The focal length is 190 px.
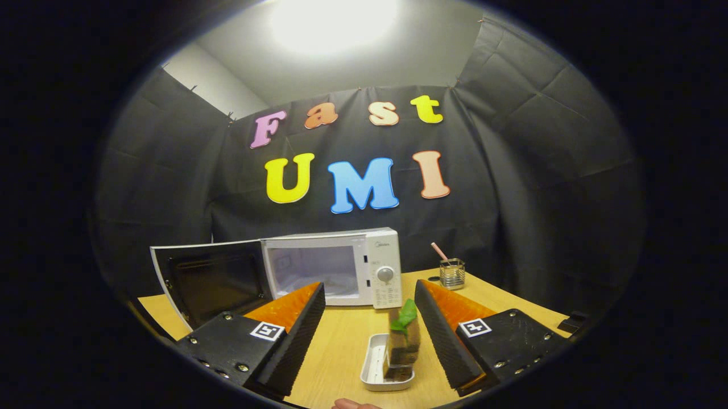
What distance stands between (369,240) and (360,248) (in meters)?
0.048

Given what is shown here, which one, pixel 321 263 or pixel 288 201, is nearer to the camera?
pixel 321 263

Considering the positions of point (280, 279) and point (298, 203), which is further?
point (298, 203)

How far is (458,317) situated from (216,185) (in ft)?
4.745

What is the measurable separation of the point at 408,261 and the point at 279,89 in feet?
8.984

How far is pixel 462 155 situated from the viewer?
0.869 metres

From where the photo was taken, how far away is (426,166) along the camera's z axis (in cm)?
90.4

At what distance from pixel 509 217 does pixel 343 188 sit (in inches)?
32.46

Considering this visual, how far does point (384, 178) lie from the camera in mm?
917

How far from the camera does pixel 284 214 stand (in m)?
0.940

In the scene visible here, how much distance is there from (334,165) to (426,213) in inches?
21.70

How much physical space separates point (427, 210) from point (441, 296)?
80.7cm

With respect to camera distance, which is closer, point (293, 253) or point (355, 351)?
point (355, 351)

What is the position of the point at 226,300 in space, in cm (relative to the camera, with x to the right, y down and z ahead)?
(-36.2, 25.6, 30.8)

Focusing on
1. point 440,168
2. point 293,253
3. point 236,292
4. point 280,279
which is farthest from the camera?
point 440,168

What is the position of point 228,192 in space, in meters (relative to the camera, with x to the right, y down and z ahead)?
(-0.927, -0.143, 0.958)

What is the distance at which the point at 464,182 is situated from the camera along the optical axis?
852 millimetres

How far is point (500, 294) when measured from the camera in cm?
36.3

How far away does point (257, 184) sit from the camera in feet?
3.171

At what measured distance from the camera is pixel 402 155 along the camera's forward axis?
36.46 inches

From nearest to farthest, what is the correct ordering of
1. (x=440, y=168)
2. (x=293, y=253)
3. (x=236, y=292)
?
(x=236, y=292), (x=293, y=253), (x=440, y=168)

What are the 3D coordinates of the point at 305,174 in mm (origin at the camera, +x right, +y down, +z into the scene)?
(-352, -237, 959)

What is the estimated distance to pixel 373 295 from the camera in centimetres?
43.0
